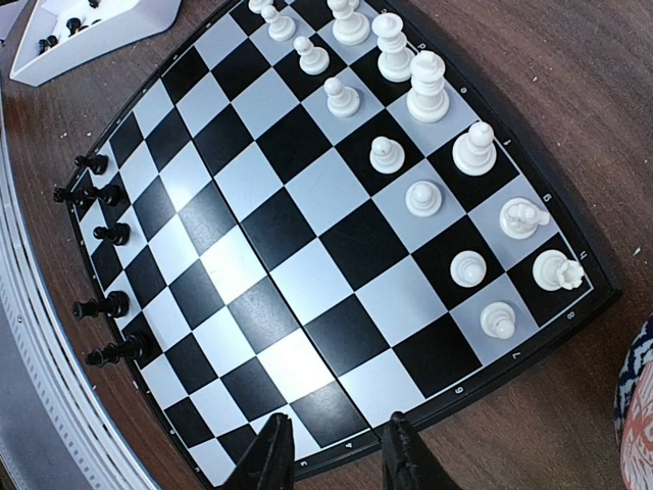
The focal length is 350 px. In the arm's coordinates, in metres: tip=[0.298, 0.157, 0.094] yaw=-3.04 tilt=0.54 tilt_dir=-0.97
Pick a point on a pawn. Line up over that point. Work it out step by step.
Pawn: at (343, 102)
Going straight down, the gripper lands at: (376, 364)
Error right in the picture ≈ -0.012 m
Error up in the picture ≈ 0.124 m
Picture right, in the arm's axes = (cos(yaw), sin(yaw)) = (cos(-3.04), sin(-3.04)) = (-0.995, -0.101)
Picture up, in the arm's axes = (-sin(yaw), cos(yaw)) = (0.101, -0.995)
Move = error right × picture right + error up × picture up = -0.012 × (-0.995, -0.101) + 0.124 × (0.101, -0.995) = (0.024, -0.122) m
New position = tip + move = (0.298, 0.157) + (0.024, -0.122) = (0.322, 0.035) m
Distance to move = √(0.024² + (-0.122)²) = 0.124 m
Lined up before moving (within 0.02 m)? 0.124 ≥ 0.02, so no
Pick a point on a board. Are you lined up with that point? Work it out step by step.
Board: at (287, 285)
Going straight down, the gripper lands at: (376, 364)
Error right in the picture ≈ -0.044 m
Error up in the picture ≈ 0.038 m
Picture right, in the arm's axes = (cos(yaw), sin(yaw)) = (cos(-3.04), sin(-3.04)) = (-0.995, -0.101)
Picture up, in the arm's axes = (-sin(yaw), cos(yaw)) = (0.101, -0.995)
Move = error right × picture right + error up × picture up = -0.044 × (-0.995, -0.101) + 0.038 × (0.101, -0.995) = (0.048, -0.033) m
New position = tip + move = (0.298, 0.157) + (0.048, -0.033) = (0.346, 0.124) m
Distance to move = √(0.048² + (-0.033)²) = 0.058 m
Lined up (within 0.02 m)? 0.058 ≥ 0.02, so no
